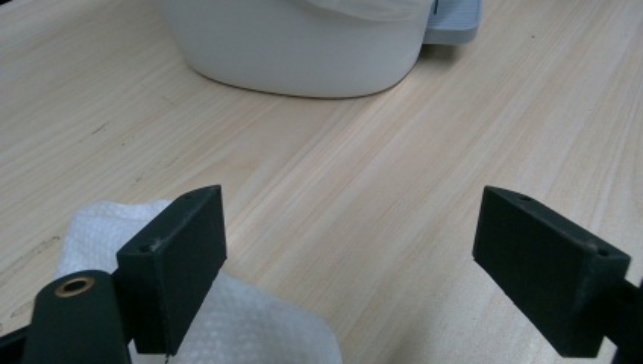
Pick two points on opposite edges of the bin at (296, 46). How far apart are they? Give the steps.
True size: about 15.9 cm
Edge pixels: (179, 49), (419, 49)
Size in pixels = 419 - 179 = 240 px
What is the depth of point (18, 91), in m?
0.24
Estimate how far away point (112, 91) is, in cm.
23.6
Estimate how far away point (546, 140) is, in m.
0.18
